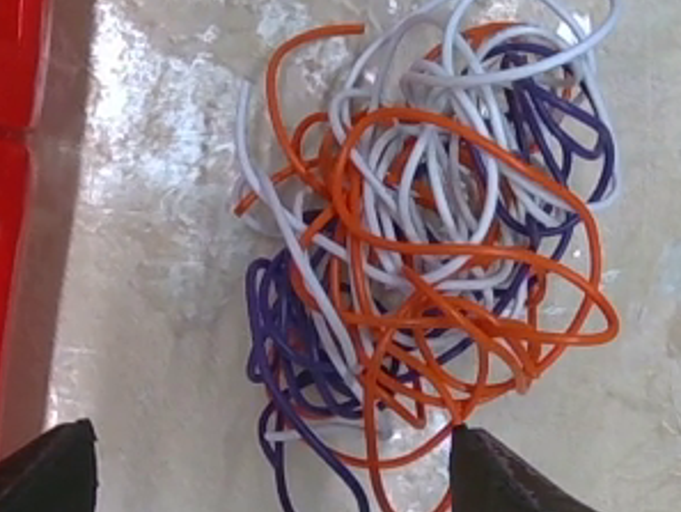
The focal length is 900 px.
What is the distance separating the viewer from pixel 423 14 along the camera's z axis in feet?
0.665

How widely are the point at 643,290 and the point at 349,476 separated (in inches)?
3.26

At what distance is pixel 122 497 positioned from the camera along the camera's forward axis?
20.3cm

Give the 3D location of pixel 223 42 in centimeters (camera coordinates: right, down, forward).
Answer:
(-2.6, -4.7, 19.9)

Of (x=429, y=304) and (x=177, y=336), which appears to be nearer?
(x=429, y=304)

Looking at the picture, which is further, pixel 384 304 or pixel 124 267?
pixel 124 267

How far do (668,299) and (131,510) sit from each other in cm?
13.7

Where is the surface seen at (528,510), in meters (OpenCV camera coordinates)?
(0.022, 0.030, 0.103)

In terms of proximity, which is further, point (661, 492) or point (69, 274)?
point (661, 492)

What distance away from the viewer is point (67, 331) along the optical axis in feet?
0.654

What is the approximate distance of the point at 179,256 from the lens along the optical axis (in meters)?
0.201

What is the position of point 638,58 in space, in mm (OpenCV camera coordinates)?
(69, -45, 210)

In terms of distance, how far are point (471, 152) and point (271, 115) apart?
4.5cm

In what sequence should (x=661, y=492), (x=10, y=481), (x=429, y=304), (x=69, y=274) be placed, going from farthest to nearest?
(x=661, y=492), (x=69, y=274), (x=429, y=304), (x=10, y=481)

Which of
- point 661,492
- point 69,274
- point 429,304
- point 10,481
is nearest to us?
point 10,481

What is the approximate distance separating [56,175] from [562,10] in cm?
12.0

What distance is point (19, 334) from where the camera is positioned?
198 millimetres

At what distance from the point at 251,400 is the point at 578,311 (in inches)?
3.14

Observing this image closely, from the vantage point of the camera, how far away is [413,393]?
0.560 ft

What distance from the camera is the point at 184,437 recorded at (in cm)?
20.4

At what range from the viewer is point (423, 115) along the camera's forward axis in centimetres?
15.5

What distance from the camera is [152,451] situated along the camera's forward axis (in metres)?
0.204

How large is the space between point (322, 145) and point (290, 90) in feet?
0.055
